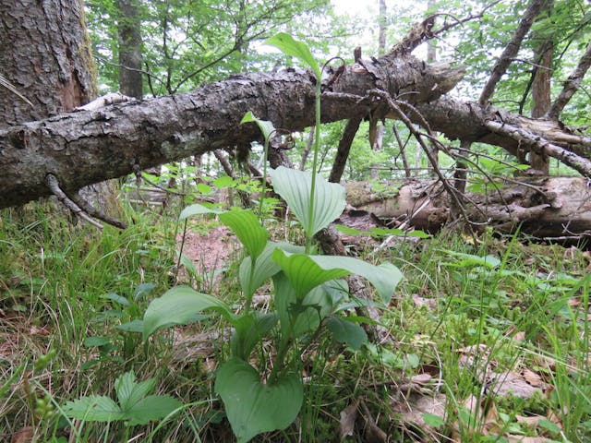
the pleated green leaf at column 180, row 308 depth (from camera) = 51.8 cm.
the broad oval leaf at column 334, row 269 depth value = 49.2 cm.
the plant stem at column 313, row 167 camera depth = 57.5 cm.
